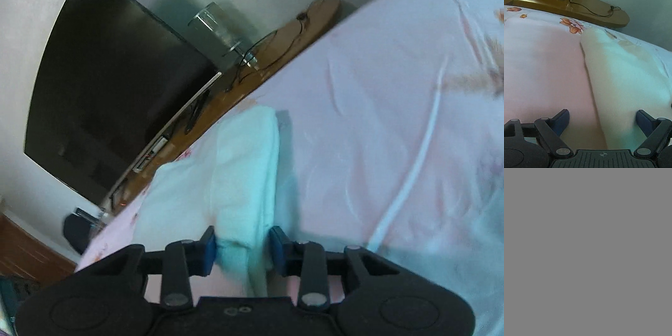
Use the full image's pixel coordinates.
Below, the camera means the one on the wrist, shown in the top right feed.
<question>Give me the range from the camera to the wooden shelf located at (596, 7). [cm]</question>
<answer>74.2cm.</answer>
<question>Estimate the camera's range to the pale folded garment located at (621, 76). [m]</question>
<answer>0.166m.</answer>
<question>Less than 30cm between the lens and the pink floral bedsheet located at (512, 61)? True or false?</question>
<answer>True.</answer>
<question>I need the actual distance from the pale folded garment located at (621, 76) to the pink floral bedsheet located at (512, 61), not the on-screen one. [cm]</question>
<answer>14.6cm.</answer>
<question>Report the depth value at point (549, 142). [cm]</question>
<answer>7.2cm.</answer>
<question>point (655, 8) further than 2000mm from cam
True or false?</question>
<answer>False.</answer>
